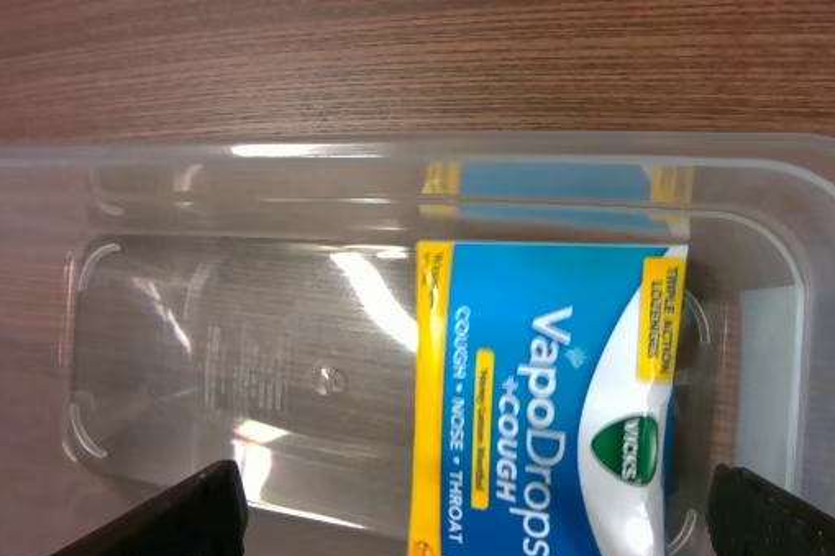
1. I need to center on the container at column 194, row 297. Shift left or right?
Left.
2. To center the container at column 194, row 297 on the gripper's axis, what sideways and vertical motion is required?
13 centimeters left and 3 centimeters down.
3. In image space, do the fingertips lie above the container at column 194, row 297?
No.
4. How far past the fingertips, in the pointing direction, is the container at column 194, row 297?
14 centimeters.
